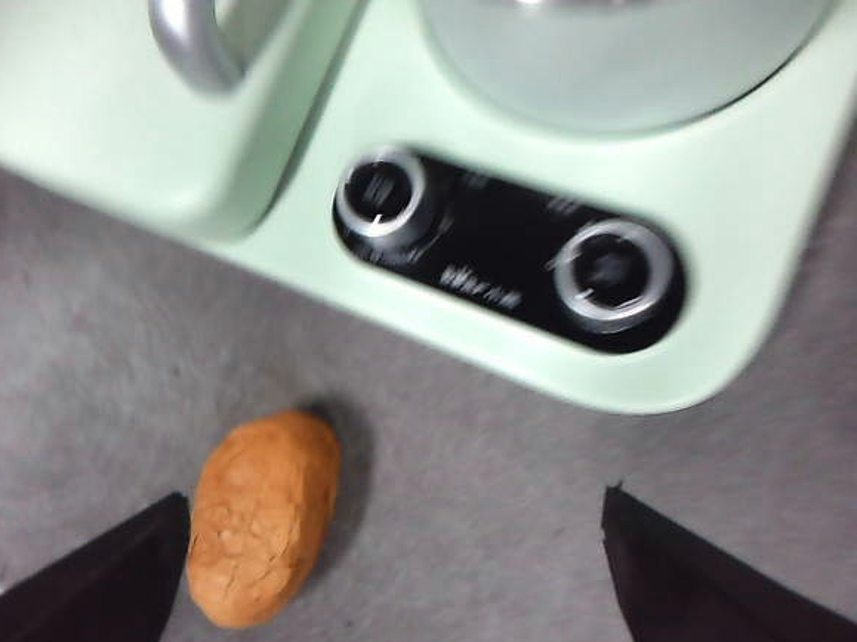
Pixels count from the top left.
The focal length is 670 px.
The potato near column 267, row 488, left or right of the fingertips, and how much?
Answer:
52mm left
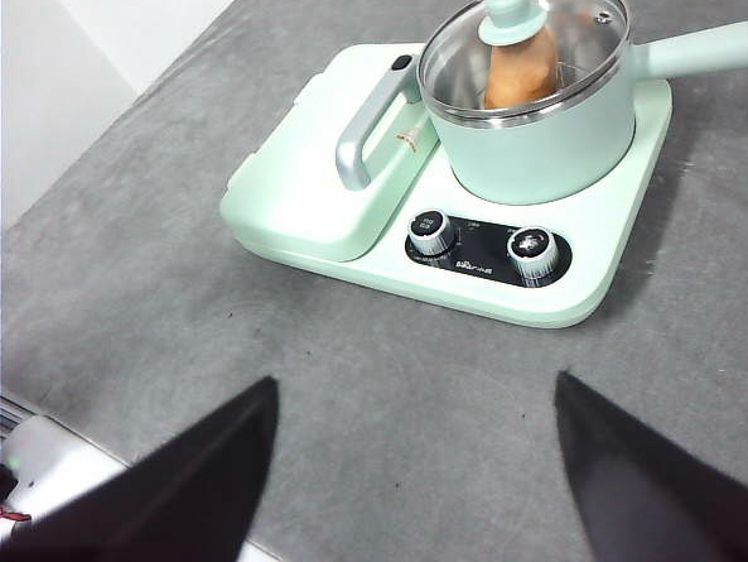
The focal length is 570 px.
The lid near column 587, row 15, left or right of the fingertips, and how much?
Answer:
125mm right
